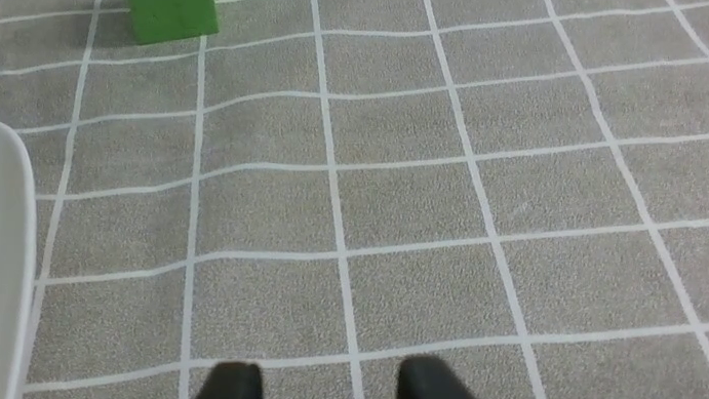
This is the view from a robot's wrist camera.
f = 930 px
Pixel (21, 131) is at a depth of 0.349 meters.
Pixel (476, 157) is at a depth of 0.328 meters.
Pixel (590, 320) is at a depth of 0.276 meters.
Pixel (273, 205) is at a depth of 0.313 meters.
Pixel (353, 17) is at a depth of 0.396 meters.
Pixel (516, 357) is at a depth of 0.266 meters.
